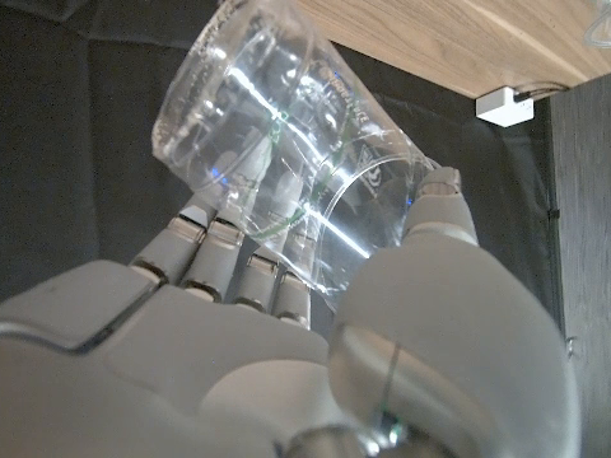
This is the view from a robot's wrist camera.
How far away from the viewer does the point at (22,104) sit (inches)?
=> 13.2 in.
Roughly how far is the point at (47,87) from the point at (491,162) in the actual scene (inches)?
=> 38.4 in.
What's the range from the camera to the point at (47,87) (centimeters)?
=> 34.8 cm.
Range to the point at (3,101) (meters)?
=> 0.325 m.
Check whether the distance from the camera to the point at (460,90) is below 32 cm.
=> No.
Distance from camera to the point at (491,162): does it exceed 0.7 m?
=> Yes.
